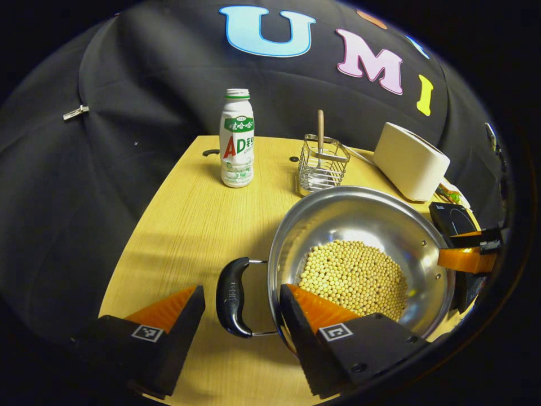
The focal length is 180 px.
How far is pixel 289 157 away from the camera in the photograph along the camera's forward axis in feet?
1.57

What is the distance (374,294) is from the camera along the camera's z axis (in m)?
0.18

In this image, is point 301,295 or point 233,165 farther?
point 233,165

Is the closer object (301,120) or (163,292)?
(163,292)

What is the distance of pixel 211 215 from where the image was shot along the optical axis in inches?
10.60

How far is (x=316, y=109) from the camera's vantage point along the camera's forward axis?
57.0 centimetres

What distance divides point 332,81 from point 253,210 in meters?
0.61

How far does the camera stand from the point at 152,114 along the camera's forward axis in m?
0.44

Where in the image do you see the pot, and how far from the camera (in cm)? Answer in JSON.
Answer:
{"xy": [359, 254], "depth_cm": 23.2}

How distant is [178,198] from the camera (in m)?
0.28

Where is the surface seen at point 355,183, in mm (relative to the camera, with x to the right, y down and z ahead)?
(218, -55, 420)

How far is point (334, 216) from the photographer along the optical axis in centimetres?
23.8

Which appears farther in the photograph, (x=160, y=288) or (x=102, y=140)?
(x=102, y=140)

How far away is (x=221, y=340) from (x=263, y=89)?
2.299ft

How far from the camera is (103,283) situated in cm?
38.7

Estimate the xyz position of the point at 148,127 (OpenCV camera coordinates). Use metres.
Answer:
(-0.403, -0.304, 0.462)

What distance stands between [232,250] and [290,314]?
0.15m

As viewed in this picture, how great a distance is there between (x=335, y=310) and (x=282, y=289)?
0.05 m
